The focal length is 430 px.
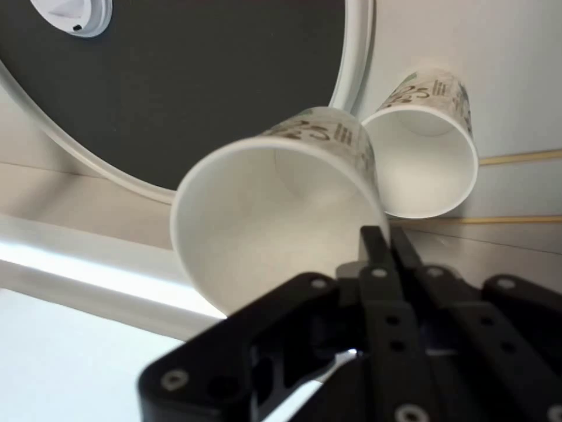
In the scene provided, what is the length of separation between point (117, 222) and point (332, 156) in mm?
449

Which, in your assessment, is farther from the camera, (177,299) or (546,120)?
(177,299)

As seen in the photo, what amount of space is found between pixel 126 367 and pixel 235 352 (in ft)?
1.506

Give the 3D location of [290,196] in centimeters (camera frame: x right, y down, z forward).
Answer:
(0.5, -0.8, 23.3)

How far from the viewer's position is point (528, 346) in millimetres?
87

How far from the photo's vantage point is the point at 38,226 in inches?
22.41

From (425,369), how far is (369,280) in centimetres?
4.5

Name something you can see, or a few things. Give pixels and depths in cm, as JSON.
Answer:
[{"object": "back cup", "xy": [424, 149], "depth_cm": 32.0}]

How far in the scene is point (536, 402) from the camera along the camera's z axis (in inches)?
2.76

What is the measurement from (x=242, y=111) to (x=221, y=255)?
26.3cm

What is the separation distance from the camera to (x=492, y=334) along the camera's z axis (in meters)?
0.091

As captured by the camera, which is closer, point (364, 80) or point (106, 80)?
point (364, 80)

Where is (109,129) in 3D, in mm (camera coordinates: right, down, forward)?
(-201, -95, 514)

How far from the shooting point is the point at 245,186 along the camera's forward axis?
20.4 centimetres

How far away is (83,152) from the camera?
0.553m

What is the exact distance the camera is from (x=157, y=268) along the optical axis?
511 millimetres

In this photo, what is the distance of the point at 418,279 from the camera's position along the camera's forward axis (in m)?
0.126

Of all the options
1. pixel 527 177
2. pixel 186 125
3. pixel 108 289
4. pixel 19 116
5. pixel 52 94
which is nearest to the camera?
pixel 527 177
